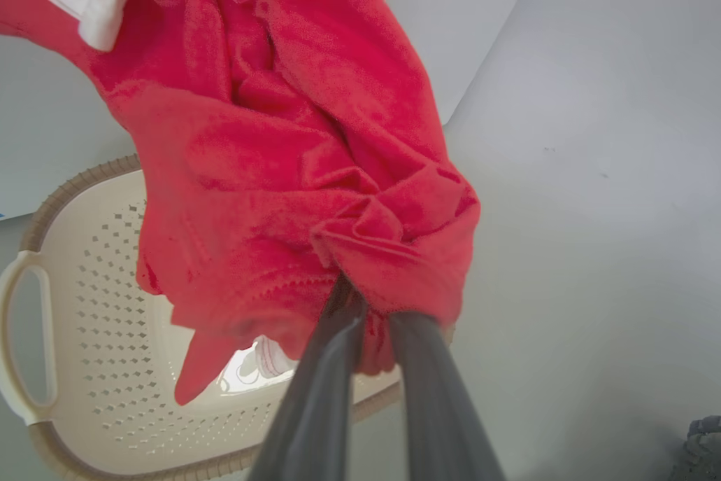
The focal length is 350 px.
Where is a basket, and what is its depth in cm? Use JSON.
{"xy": [107, 280], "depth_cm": 27.8}
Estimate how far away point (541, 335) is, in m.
0.435
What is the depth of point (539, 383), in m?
0.417
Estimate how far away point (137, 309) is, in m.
0.304
